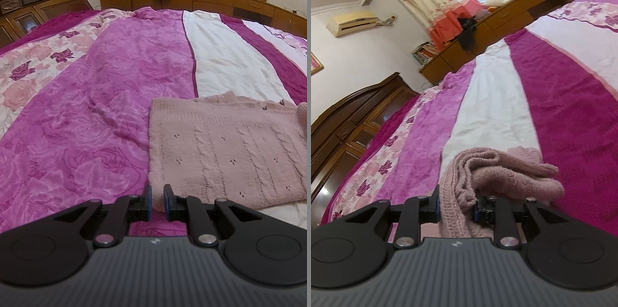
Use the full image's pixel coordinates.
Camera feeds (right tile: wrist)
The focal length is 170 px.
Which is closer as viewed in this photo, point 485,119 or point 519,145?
point 519,145

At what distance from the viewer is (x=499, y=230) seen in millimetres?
66

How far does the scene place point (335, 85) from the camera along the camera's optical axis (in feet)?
4.066

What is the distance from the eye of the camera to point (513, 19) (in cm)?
162.4

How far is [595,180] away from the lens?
0.191 m

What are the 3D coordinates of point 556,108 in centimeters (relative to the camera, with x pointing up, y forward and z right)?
(9.2, 32.6, 19.4)

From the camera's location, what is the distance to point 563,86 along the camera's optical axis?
34.5 cm

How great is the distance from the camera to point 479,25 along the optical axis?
1.772m

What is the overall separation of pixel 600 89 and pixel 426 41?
276.2 cm

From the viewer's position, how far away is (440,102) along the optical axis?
1.059 m

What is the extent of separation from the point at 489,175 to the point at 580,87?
320mm

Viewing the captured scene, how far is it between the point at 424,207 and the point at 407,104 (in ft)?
5.139

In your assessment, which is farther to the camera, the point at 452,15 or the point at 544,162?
the point at 452,15

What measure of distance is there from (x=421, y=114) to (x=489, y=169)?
3.224 feet

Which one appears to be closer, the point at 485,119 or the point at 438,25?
the point at 485,119

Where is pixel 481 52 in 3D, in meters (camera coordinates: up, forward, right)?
(1.289, 1.991, 0.231)

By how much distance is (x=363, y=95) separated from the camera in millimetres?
1440
